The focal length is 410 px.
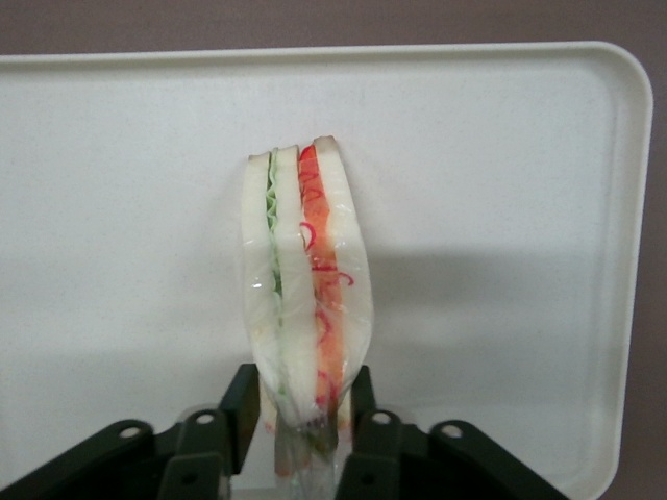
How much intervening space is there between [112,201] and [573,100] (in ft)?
0.81

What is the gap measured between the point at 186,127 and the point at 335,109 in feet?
0.25

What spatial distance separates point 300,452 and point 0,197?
20.2 cm

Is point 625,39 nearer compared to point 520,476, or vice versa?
point 520,476

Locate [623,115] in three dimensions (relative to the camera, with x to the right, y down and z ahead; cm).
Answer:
(14.9, -7.3, 20.9)

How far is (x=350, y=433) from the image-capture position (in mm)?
149

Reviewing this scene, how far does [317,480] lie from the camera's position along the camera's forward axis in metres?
0.14

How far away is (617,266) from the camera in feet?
0.73

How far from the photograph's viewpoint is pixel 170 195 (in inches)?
8.31

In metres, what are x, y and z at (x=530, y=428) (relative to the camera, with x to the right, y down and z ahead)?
(0.115, 0.102, 0.237)

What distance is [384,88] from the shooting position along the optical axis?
0.670ft

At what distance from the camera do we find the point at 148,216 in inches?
8.37

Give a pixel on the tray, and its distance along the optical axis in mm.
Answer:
(501, 156), 211 mm

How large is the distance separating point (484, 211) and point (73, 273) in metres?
0.22

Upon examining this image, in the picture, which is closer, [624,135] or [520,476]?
[520,476]

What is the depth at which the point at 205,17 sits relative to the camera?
7.84 inches

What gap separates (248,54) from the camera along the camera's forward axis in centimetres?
20.0

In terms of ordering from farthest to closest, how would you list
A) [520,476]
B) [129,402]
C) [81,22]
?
[129,402] → [81,22] → [520,476]

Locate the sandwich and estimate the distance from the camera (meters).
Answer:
[301, 281], 0.152 meters
